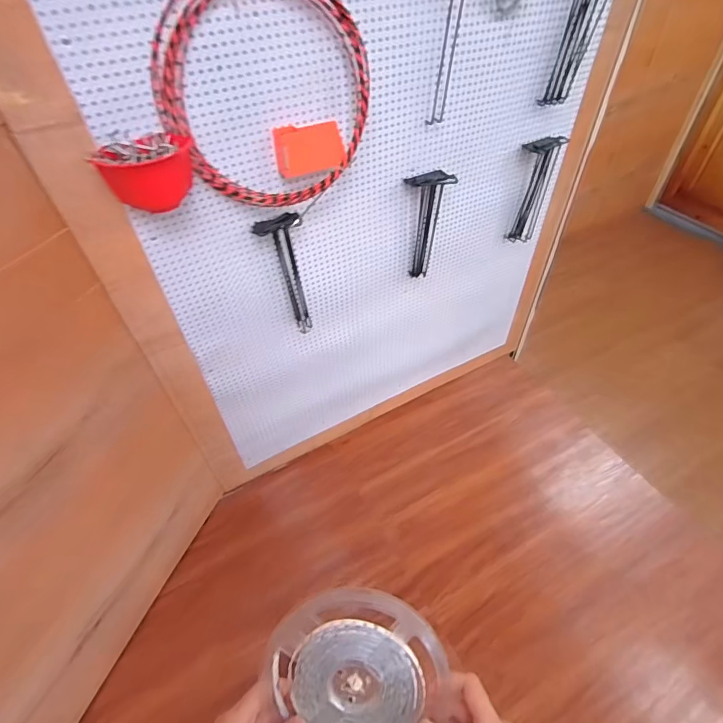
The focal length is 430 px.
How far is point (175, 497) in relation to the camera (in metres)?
1.239

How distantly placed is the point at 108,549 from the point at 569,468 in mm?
1505

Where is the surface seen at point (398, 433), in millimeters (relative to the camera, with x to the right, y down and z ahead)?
(146, 283, 1694)

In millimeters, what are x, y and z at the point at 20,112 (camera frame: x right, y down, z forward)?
(-511, -374, 645)

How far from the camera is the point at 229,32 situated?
0.705 m

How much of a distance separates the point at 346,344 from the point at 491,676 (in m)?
1.028

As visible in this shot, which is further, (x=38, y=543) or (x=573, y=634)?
(x=573, y=634)

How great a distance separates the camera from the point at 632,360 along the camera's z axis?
220.3 cm

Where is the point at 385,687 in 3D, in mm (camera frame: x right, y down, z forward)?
(19, 260, 343)

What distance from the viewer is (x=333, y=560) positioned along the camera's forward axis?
4.840 ft

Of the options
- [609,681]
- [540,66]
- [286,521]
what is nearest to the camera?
[540,66]

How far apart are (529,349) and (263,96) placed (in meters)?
1.921

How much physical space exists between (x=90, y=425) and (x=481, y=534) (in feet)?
3.961

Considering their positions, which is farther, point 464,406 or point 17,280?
point 464,406

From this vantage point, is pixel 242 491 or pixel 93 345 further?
pixel 242 491

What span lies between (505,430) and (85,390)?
1.392m

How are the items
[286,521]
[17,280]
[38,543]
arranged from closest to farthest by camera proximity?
[17,280]
[38,543]
[286,521]

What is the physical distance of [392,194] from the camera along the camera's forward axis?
3.567 feet

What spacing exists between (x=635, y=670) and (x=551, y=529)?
408mm

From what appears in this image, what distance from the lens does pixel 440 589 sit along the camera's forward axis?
4.345 ft

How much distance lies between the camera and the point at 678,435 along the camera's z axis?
1922 mm

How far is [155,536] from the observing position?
4.002ft

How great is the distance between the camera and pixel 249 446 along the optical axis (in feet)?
4.744
